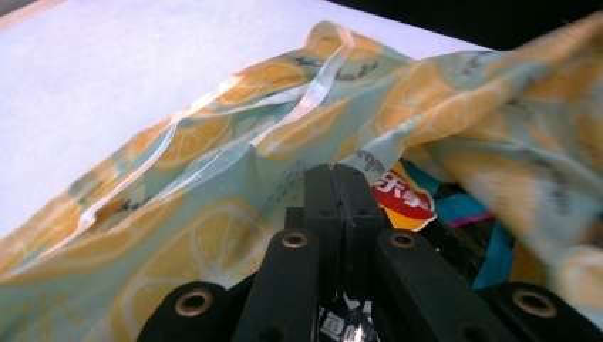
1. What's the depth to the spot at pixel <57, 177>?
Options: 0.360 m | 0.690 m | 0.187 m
0.187 m
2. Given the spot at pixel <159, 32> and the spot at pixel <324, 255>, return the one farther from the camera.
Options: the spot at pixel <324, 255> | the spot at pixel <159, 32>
the spot at pixel <159, 32>
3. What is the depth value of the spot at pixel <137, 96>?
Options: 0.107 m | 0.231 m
0.231 m
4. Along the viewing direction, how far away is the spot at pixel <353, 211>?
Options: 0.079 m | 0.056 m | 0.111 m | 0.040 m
0.079 m
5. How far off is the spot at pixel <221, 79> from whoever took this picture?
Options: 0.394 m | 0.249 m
0.249 m
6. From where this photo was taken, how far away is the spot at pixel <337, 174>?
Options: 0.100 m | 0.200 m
0.100 m
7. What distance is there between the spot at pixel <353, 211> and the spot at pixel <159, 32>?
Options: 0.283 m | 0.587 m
0.283 m
